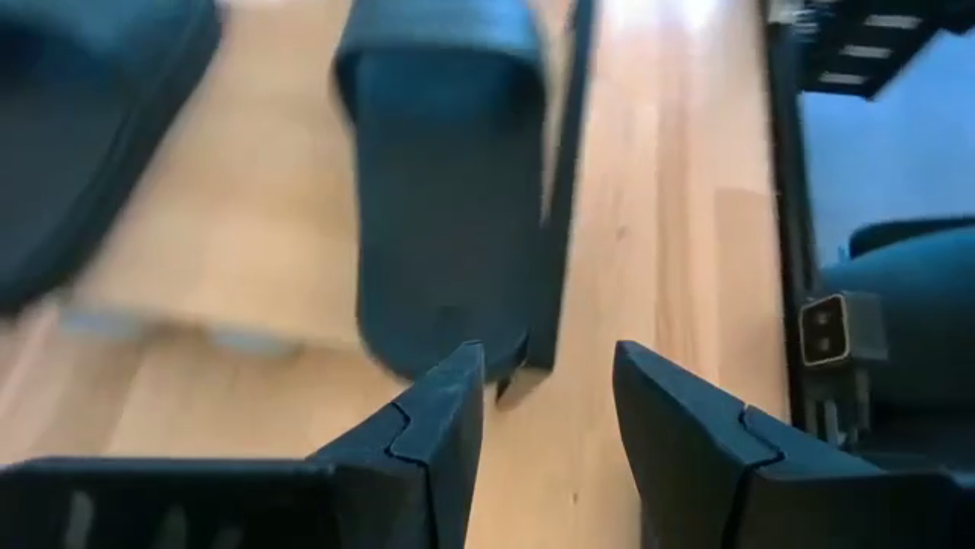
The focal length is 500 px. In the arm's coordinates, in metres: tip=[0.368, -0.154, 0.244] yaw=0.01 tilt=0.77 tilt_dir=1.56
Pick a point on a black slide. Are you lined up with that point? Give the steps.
Black slide: at (448, 145)
Where the gripper would land if lowered straight down: (500, 457)
Gap right in the image ≈ -0.034 m
Gap up in the image ≈ 0.167 m
Image right, in the arm's axes = (cos(yaw), sin(yaw)) = (cos(0.01), sin(0.01)) = (1.000, 0.010)
Image up, in the arm's axes = (-sin(yaw), cos(yaw)) = (-0.010, 1.000)
Move = gap right × image right + gap up × image up = -0.034 × (1.000, 0.010) + 0.167 × (-0.010, 1.000) = (-0.036, 0.167) m
New position = tip + move = (0.368, -0.154) + (-0.036, 0.167) = (0.332, 0.013) m
Distance to move = √((-0.036)² + 0.167²) = 0.171 m
Lined up (within 0.02 m)? 0.171 ≥ 0.02, so no
